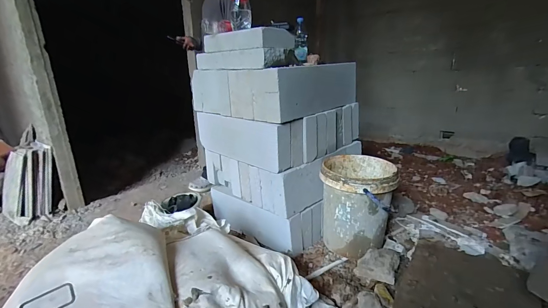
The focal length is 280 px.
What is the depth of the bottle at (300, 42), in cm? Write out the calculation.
Edges: (301, 16), (301, 62)
Actual size ≈ 23.6 cm
Size in the image = 62 − 16 = 46 px
Distance from the camera = focal length × actual size / size in the image = 280 × 23.6 / 46 = 143.7 cm
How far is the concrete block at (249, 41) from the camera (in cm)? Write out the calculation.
Edges: (203, 41), (295, 36)
Actual size ≈ 39.0 cm
Size in the image = √((295 − 203)² + (41 − 36)²) = 92 px
Distance from the camera = focal length × actual size / size in the image = 280 × 39.0 / 92 = 118.7 cm
